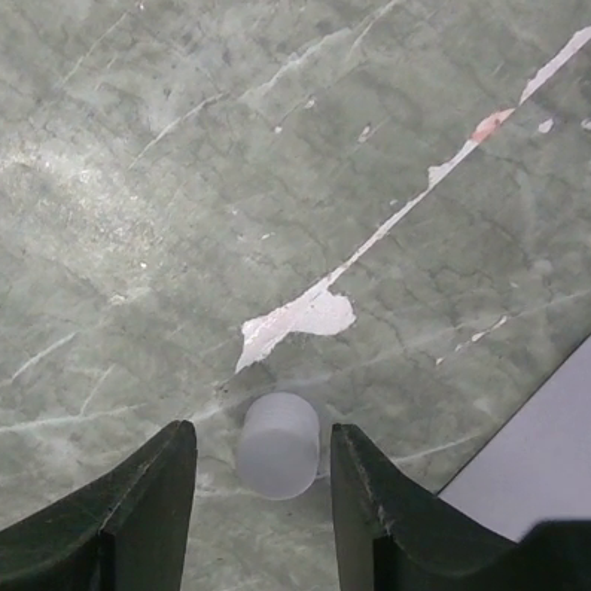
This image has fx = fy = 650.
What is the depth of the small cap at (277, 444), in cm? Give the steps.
Actual size ~ 2.7 cm
Endpoints: (277, 392), (277, 499)
Size in pixels = 499 - 392 = 107 px
Distance = focal length * actual size / size in pixels = 650 * 2.7 / 107 = 16.4 cm
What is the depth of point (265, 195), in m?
0.15
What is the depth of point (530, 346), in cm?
16.0
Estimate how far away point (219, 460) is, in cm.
17.6
